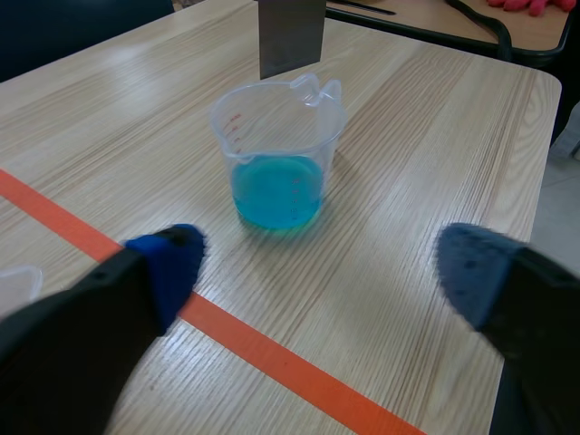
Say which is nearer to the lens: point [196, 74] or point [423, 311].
Closer: point [423, 311]
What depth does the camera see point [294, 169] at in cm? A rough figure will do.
24 cm, roughly.
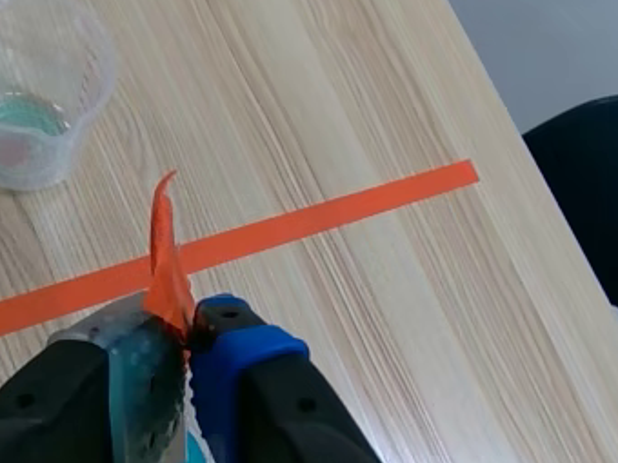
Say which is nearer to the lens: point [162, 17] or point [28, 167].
Closer: point [28, 167]
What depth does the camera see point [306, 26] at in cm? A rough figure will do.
57 cm, roughly.
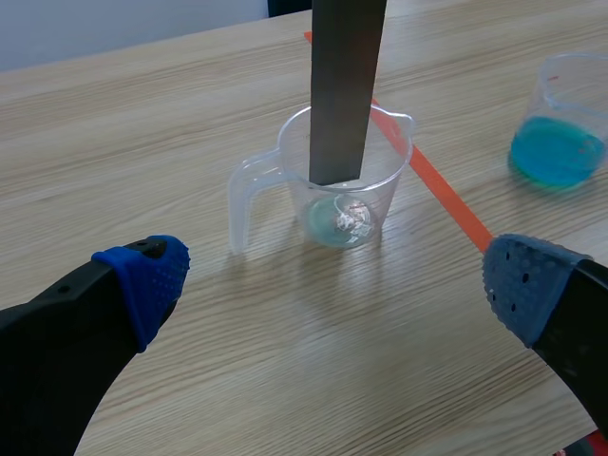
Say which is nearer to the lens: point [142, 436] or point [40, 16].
Closer: point [142, 436]
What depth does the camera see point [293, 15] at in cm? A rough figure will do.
53 cm, roughly.
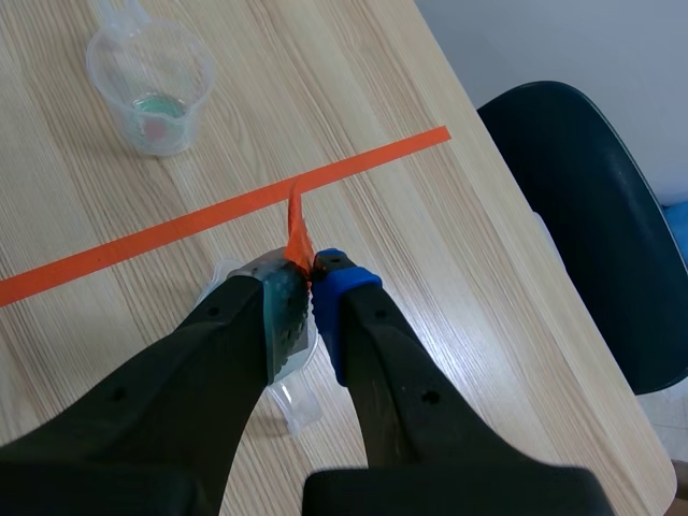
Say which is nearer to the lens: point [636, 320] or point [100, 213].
Closer: point [100, 213]
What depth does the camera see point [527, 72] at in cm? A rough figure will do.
109 cm, roughly.
